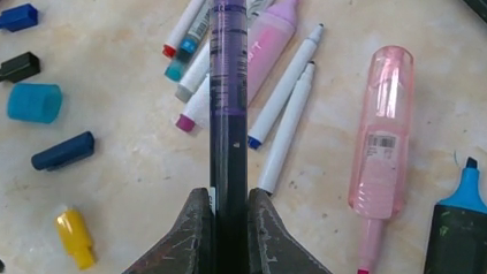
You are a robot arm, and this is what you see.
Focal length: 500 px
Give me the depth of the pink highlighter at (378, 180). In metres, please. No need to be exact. 0.25
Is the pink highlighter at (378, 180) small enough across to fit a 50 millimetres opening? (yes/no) yes
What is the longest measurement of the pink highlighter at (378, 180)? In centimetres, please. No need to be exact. 11
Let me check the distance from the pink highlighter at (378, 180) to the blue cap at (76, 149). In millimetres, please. 181
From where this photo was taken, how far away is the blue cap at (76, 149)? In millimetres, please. 307
